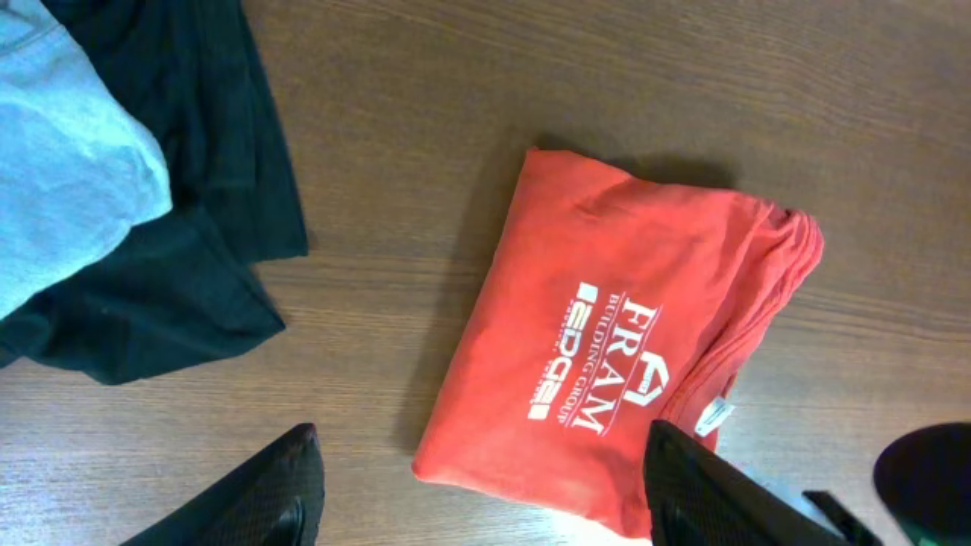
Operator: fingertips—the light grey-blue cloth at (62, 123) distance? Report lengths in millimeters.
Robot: 218mm.
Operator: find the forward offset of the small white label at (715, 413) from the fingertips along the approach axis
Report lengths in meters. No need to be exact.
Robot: 0.21m.
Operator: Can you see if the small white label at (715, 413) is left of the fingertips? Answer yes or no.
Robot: No.
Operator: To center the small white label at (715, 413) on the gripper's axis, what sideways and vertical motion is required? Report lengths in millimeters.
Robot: Right by 169mm and down by 179mm.
